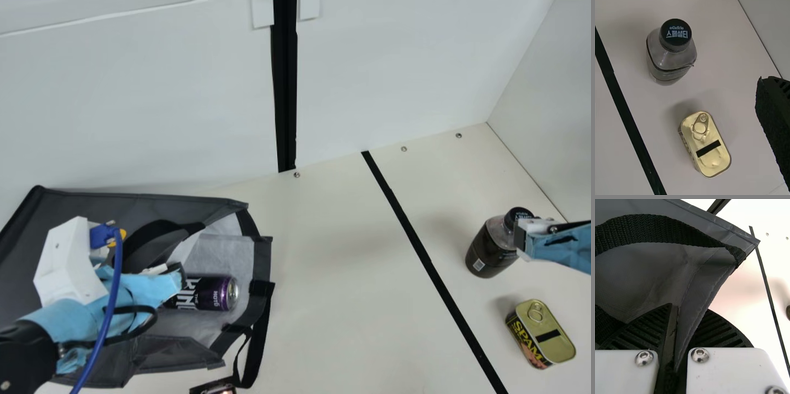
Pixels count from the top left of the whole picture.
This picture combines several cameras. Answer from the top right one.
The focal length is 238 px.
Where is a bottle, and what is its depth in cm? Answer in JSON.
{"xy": [670, 54], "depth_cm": 30.7}
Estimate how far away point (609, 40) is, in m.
0.443
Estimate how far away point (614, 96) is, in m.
0.415
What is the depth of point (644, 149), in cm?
39.9
